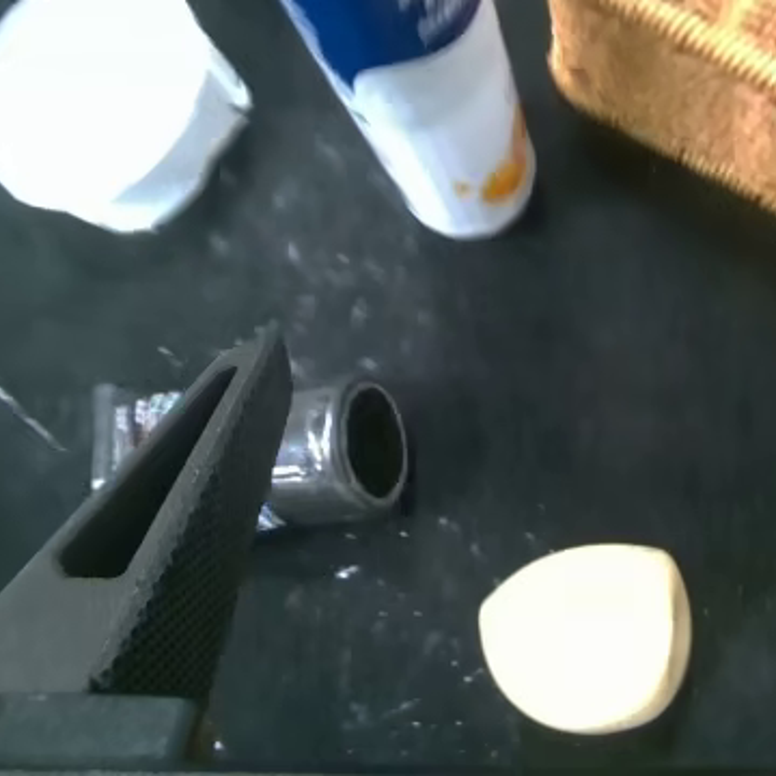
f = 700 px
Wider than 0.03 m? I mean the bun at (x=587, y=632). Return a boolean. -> true
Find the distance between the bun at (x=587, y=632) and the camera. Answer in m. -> 0.197 m
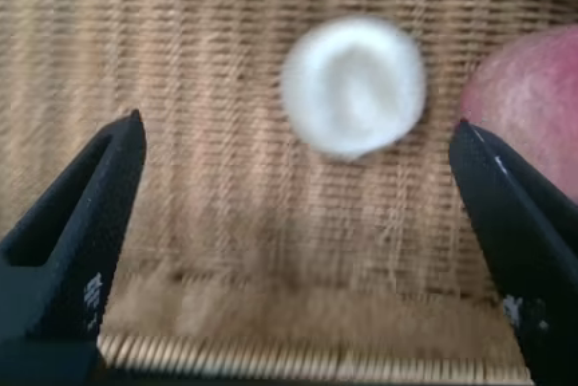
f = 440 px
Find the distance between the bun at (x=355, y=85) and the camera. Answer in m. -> 0.171 m
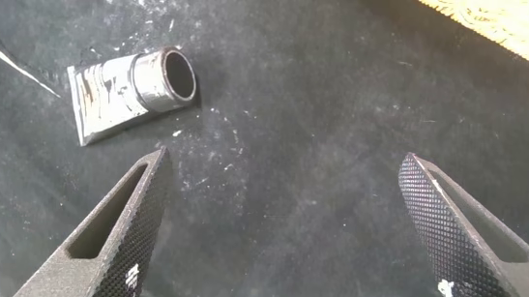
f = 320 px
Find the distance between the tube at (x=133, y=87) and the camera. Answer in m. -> 0.243 m
